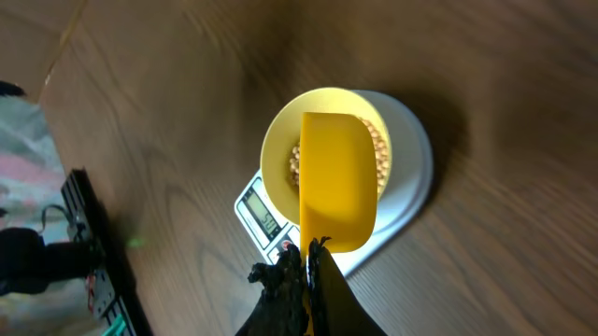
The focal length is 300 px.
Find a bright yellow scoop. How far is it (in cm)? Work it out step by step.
Location: (337, 167)
Edges: (337, 113), (339, 251)
Span in the image = sqrt((339 - 337)^2 + (251 - 113)^2) = 138 px
Physical span ≈ 5.4 cm
Depth = focal length * physical span / span in the image = 300 * 5.4 / 138 = 11.7 cm
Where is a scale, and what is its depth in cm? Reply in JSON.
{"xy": [273, 231], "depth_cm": 34.1}
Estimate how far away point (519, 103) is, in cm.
25.2
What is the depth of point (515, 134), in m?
0.251
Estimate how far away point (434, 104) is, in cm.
28.6
